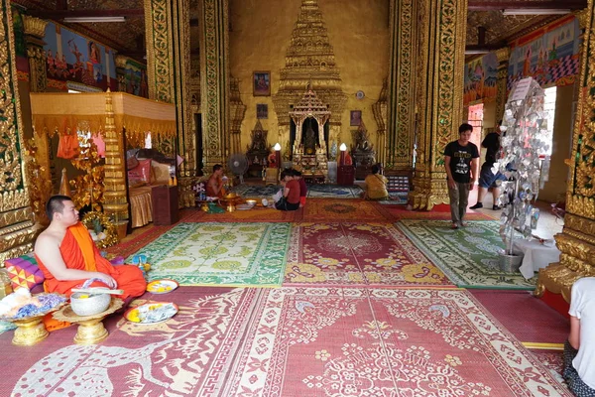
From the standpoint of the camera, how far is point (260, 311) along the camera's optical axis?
352 cm

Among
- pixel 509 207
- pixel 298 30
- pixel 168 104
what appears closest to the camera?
pixel 509 207

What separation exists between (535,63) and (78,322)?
1180cm

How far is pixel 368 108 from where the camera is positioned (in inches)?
613

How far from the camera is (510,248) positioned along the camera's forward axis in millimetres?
4562

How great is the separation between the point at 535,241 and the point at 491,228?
212 cm

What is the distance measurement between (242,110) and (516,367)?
14021mm

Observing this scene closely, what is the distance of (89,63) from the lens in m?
12.3

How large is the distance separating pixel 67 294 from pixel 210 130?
31.6ft

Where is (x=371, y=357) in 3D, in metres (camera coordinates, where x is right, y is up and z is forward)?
(0.50, -1.08, 2.79)

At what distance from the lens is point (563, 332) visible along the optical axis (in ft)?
10.2

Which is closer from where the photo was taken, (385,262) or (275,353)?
(275,353)

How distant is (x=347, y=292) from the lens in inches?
155

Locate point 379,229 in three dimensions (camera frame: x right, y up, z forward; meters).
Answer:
(1.33, -0.51, 6.71)

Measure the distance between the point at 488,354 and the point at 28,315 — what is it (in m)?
3.19

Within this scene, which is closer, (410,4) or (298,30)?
(410,4)

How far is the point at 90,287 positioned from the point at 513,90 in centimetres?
443

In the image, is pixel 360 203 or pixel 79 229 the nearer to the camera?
pixel 79 229

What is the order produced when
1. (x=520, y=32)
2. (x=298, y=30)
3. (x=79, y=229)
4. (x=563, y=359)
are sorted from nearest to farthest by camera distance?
(x=563, y=359), (x=79, y=229), (x=520, y=32), (x=298, y=30)

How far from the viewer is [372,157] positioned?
15.5 metres

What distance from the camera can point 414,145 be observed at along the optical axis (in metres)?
12.4

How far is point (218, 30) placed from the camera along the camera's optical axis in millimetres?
12469

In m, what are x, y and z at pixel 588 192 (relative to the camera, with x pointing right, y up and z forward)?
(2.34, 0.05, 3.31)
